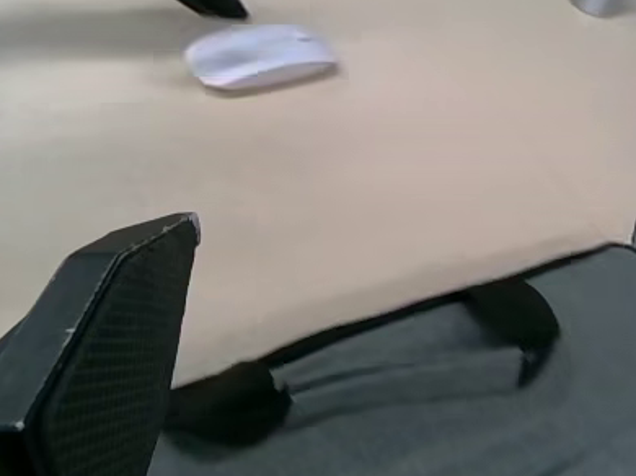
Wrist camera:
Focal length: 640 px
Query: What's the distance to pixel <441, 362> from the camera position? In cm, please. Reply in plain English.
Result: It's 27.1 cm away.
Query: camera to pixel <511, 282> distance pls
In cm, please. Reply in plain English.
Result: Close to 30.2 cm.
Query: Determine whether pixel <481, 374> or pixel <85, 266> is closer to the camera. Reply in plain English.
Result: Pixel <85, 266>.
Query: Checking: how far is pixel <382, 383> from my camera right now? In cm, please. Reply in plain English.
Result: I'd say 26.0 cm.
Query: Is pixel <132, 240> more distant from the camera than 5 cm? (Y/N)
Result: Y
